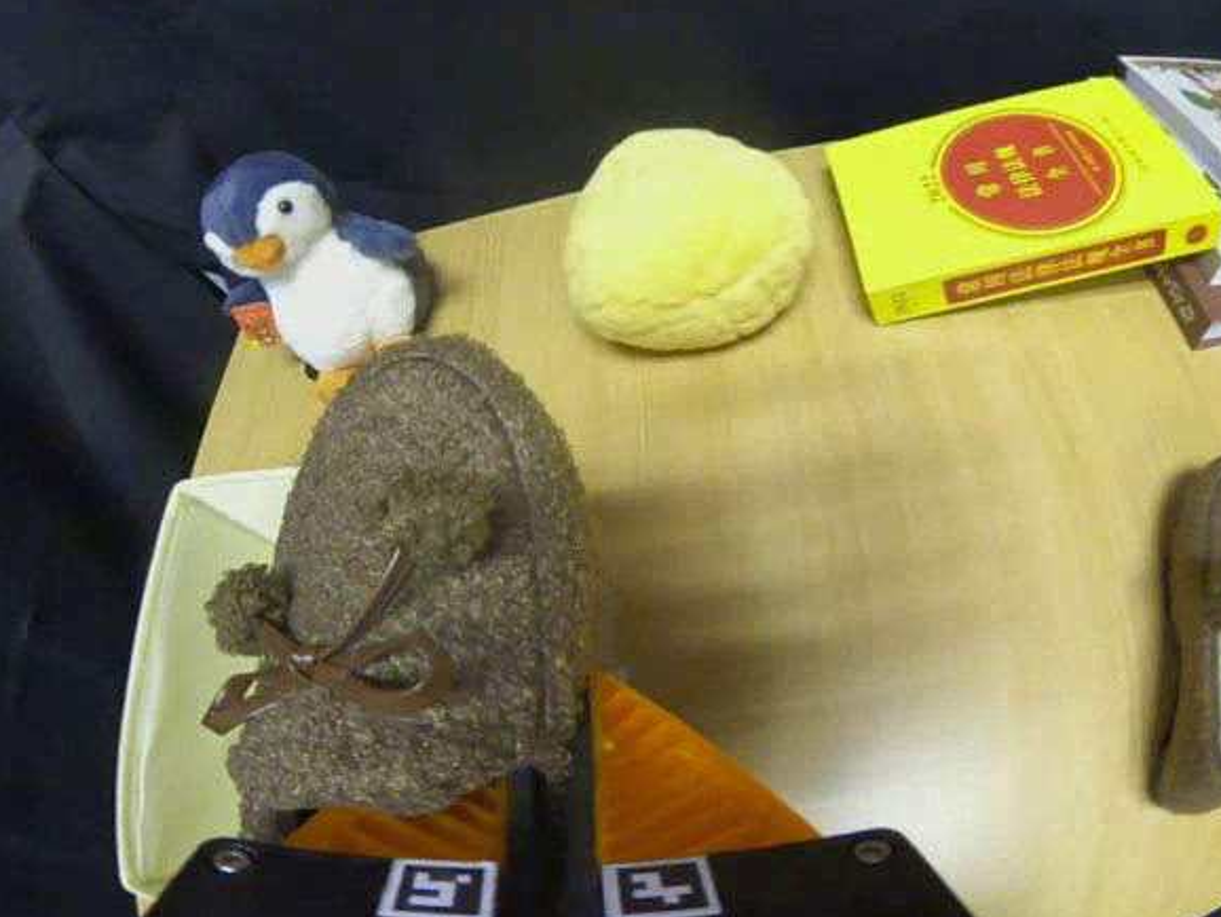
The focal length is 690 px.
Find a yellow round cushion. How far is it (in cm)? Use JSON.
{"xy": [689, 235], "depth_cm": 39.8}
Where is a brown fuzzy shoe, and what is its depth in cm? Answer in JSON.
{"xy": [419, 579], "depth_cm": 12.8}
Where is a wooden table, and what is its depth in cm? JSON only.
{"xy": [871, 558], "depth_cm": 36.0}
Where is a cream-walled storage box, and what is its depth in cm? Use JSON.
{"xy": [178, 664], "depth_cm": 31.4}
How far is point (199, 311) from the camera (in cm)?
88.5
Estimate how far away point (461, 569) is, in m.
0.128
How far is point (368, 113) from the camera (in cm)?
67.2
